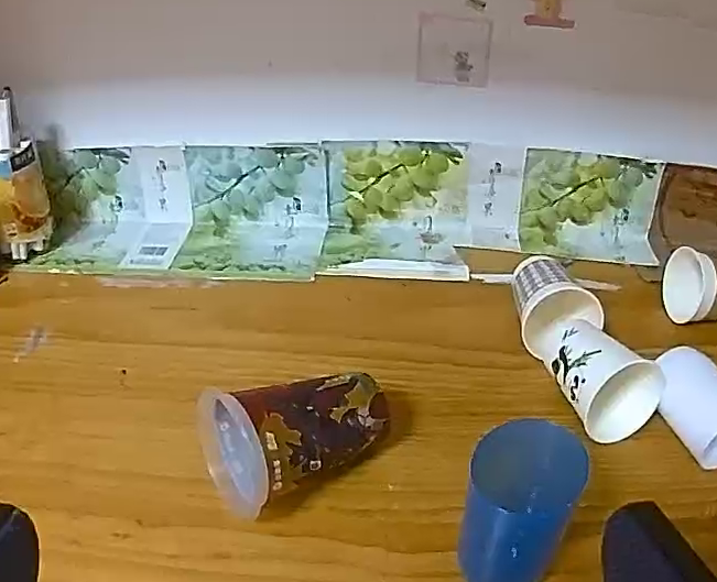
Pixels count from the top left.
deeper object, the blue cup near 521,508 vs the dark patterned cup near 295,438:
dark patterned cup
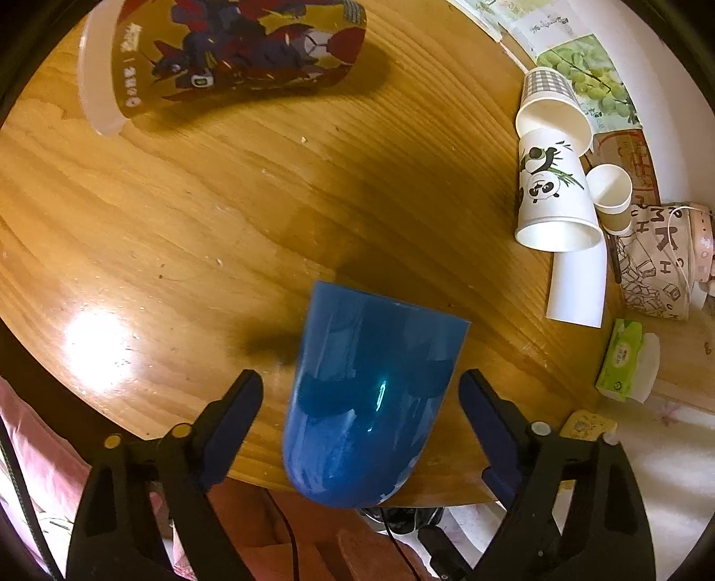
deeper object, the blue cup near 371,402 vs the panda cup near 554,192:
panda cup
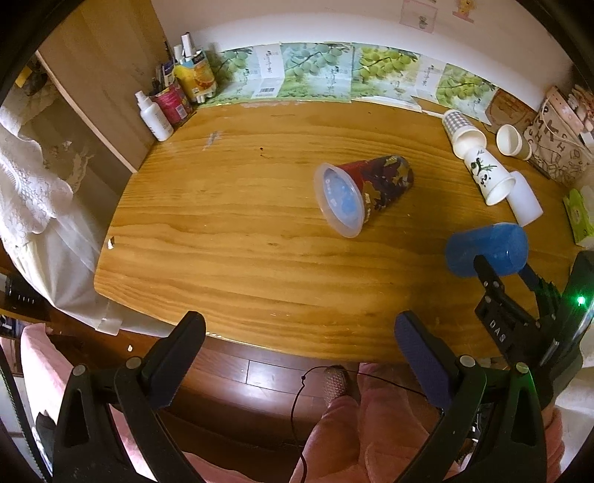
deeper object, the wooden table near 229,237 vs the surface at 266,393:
surface at 266,393
